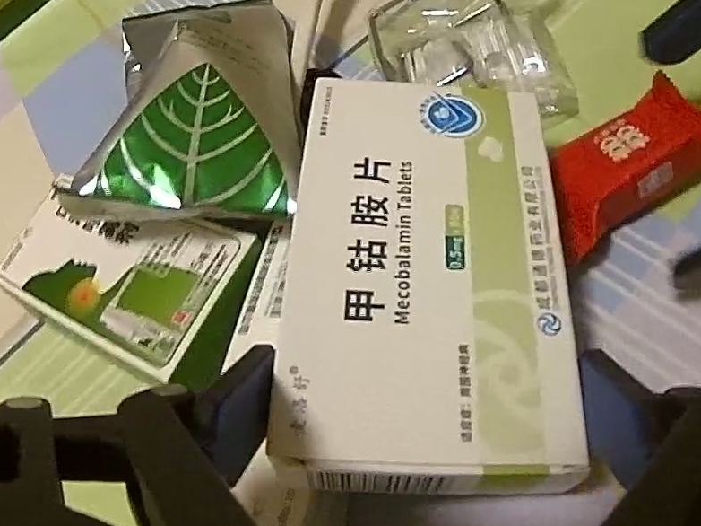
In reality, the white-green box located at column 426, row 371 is 0.069 m wide.
